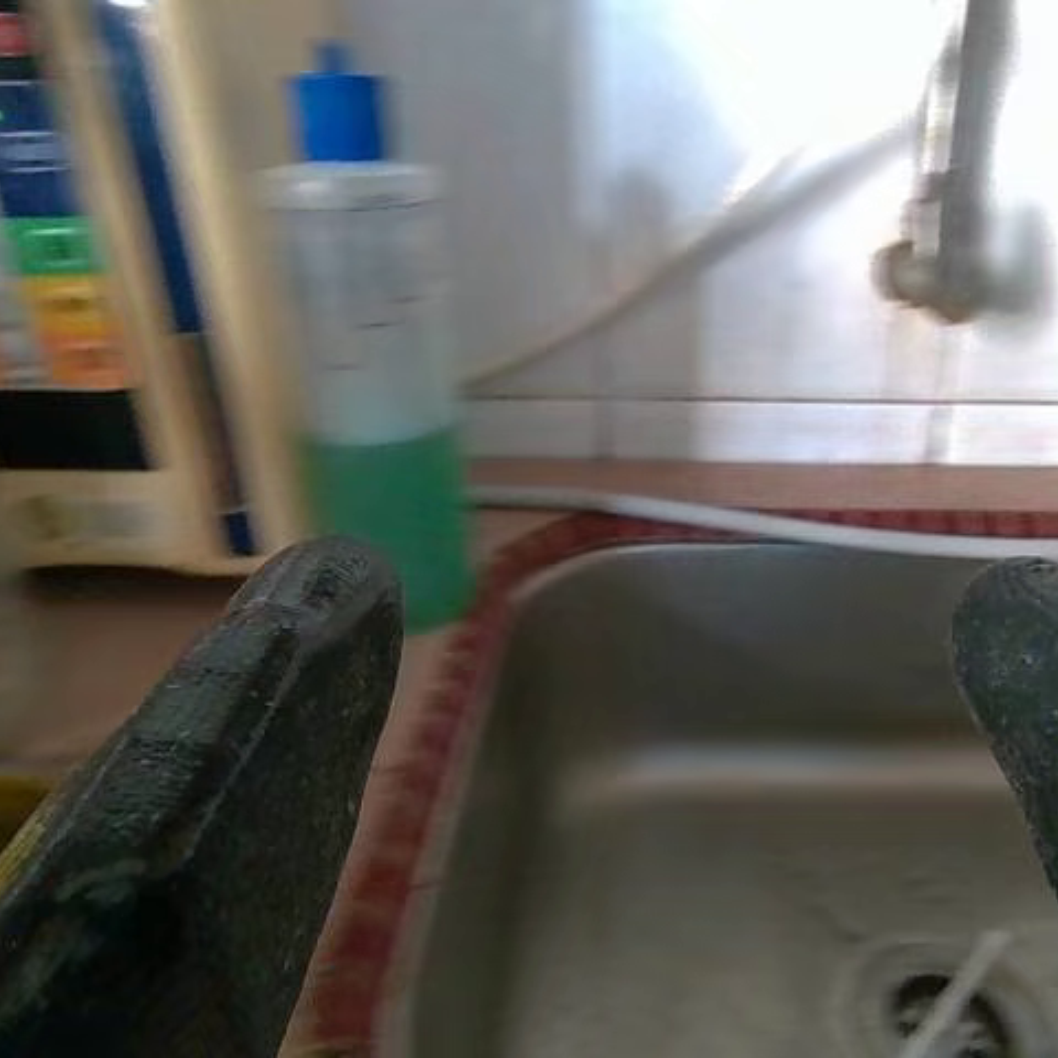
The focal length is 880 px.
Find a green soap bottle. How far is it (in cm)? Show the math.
Pixel: (360, 214)
Edge pixels: (303, 347), (447, 327)
Apparent size = √((447 − 303)² + (347 − 327)²) = 145 px
Physical size ≈ 5.1 cm
Depth = focal length × physical size ÷ apparent size = 880 × 5.1 ÷ 145 = 31.0 cm
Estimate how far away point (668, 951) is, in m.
0.40
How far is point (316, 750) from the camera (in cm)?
7.6
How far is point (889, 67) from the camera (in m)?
0.43
